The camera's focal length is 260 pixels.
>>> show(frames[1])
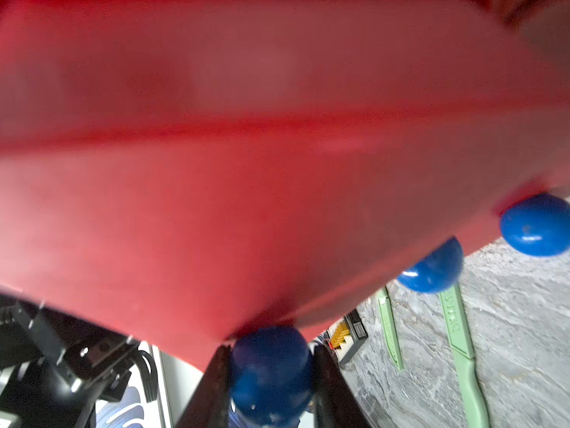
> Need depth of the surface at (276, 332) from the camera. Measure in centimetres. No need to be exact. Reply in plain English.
The depth is 9cm.
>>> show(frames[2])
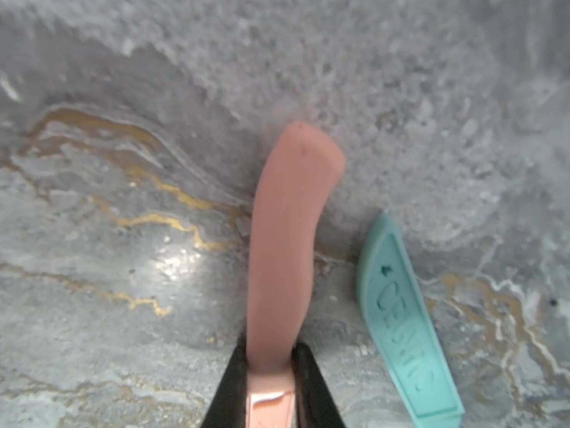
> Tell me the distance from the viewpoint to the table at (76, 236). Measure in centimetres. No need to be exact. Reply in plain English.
Maybe 7cm.
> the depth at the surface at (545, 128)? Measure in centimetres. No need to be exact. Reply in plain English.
It's 7cm away.
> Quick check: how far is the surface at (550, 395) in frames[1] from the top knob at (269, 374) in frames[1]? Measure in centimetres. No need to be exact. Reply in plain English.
I get 23cm.
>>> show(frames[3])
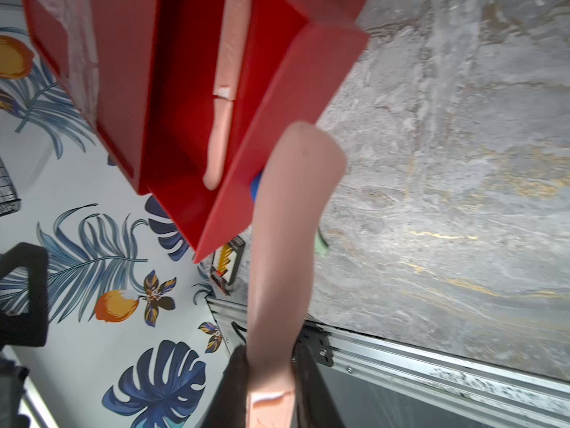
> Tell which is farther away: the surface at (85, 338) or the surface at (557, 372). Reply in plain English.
The surface at (85, 338).
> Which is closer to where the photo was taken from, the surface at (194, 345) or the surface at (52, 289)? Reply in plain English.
It's the surface at (52, 289).
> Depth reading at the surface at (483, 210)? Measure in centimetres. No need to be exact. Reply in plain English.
I'd estimate 27cm.
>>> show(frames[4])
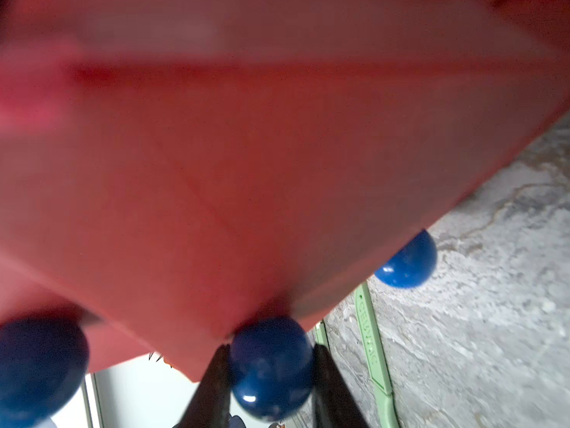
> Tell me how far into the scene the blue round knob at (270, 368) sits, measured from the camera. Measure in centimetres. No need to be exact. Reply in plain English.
Roughly 8cm from the viewpoint.
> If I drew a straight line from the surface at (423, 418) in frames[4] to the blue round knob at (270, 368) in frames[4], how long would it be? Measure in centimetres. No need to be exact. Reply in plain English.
approx 18cm
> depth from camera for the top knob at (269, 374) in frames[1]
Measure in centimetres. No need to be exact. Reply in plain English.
Depth: 8cm.
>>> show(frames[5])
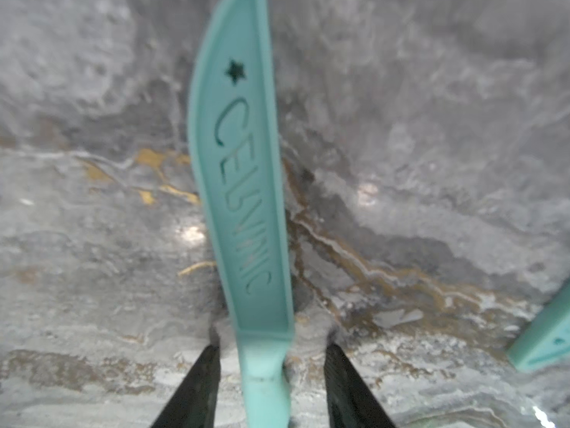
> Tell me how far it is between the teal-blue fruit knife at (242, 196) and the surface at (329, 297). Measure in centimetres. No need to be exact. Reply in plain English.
My estimate is 4cm.
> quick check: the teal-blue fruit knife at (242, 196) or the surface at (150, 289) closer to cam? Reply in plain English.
Pretty sure it's the teal-blue fruit knife at (242, 196).
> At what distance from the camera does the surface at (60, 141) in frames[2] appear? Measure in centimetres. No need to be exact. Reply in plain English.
6cm.
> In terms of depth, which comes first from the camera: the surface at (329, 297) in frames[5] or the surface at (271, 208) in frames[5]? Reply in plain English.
The nearer one is the surface at (271, 208) in frames[5].
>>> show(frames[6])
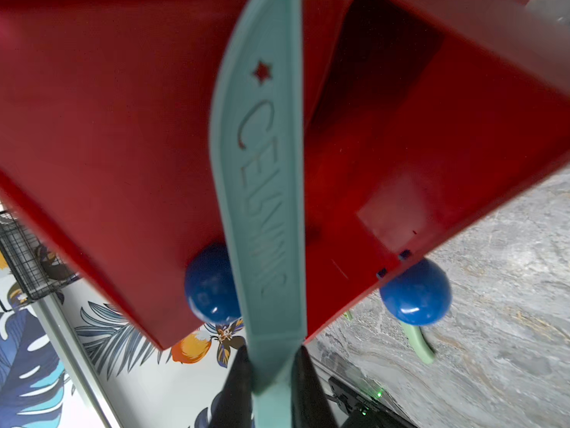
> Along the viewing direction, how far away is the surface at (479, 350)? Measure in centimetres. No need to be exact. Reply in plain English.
I'd estimate 24cm.
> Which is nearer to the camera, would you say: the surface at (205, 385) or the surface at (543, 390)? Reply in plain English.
The surface at (543, 390) is nearer the lens.
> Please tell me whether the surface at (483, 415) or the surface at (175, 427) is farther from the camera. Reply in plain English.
The surface at (175, 427), by depth.
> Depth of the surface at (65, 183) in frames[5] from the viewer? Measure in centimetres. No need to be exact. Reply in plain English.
Looks like 6cm.
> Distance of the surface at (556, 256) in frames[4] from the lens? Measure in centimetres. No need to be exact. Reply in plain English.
10cm or so.
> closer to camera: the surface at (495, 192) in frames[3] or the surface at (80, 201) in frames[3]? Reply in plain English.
The surface at (495, 192) in frames[3], I think.
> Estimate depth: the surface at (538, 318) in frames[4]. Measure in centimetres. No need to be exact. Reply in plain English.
Roughly 11cm.
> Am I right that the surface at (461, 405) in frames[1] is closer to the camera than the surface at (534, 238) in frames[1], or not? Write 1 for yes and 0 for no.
0
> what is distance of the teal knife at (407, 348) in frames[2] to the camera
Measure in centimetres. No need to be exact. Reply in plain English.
Approximately 9cm.
